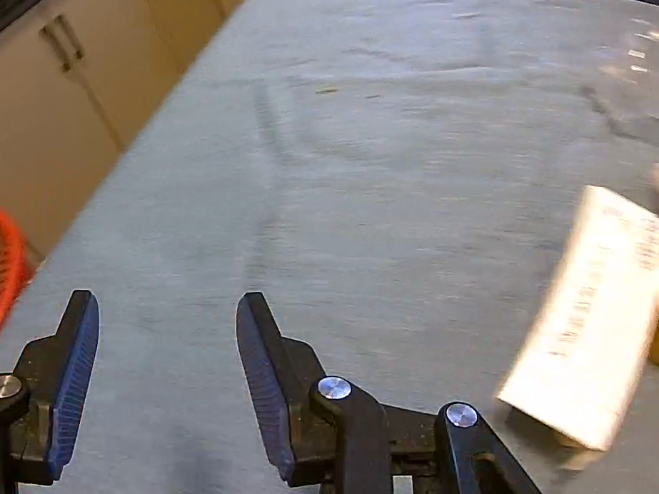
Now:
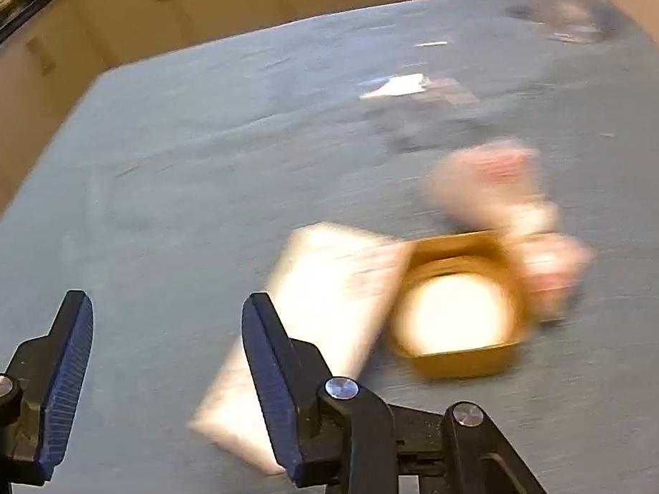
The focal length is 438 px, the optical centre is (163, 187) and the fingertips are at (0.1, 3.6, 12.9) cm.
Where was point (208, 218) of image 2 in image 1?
[438, 159]
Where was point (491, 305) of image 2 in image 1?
out of view
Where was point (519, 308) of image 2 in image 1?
out of view
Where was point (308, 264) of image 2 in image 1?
[600, 225]
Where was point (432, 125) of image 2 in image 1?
[637, 117]
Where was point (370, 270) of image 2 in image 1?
[651, 243]
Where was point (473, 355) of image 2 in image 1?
out of view
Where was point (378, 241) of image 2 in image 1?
[652, 216]
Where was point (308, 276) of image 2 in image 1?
[602, 237]
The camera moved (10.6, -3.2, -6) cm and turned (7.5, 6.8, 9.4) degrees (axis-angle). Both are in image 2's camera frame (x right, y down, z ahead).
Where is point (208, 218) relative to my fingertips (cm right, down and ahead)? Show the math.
Same point in image 1: (438, 159)
Lens distortion: too large to triangulate
Estimated depth ≈ 30.8 cm
Right of the camera = (x − centre x) × depth ÷ focal length = (208 − 163) × 30.8 ÷ 438 = 3.2 cm
Down from the camera = (y − centre y) × depth ÷ focal length = (218 − 187) × 30.8 ÷ 438 = 2.2 cm
Offset = (right, down, depth) − fingertips = (3.2, 2.2, 30.8) − (0.1, 3.6, 12.9) = (3.1, -1.4, 17.9) cm
Between the fingers? no
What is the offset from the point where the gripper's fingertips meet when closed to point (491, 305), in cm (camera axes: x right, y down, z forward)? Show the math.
Same point in image 1: out of view, so can't triangulate
Estimated depth ≈ 16.4 cm
Right of the camera ≈ 16.1 cm
Down from the camera ≈ 5.8 cm
Offset = (right, down, depth) − fingertips = (16.1, 5.8, 16.4) − (0.1, 3.6, 12.9) = (16.0, 2.2, 3.5) cm
Between the fingers? no
